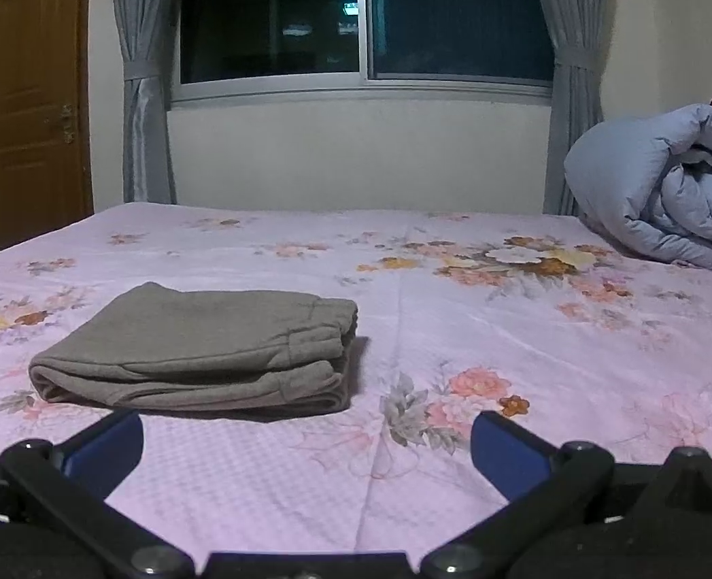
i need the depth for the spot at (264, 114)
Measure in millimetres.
The spot at (264, 114) sits about 1937 mm away.
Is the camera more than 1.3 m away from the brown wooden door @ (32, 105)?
Yes
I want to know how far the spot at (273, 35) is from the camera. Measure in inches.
The spot at (273, 35) sits about 74.9 in away.
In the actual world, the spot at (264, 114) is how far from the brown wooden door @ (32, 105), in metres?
Around 1.186 m, point to point.
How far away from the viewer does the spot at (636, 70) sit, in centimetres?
It's about 170.6 cm away.
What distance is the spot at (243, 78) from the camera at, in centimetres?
193.5 cm.
